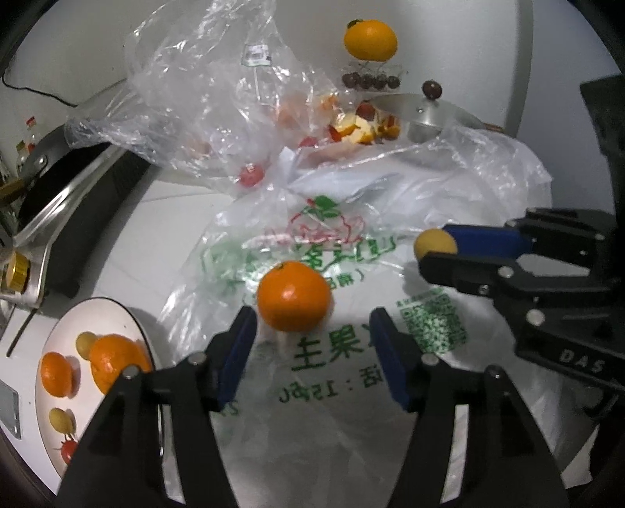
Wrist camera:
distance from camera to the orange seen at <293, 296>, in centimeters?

12.8 centimeters

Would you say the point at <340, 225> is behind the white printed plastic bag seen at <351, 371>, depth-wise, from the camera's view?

yes

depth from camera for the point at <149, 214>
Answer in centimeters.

25.3 centimeters

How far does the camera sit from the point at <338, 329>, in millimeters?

150 millimeters

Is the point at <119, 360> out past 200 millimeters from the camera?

no

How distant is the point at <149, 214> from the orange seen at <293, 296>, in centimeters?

24.4 centimeters

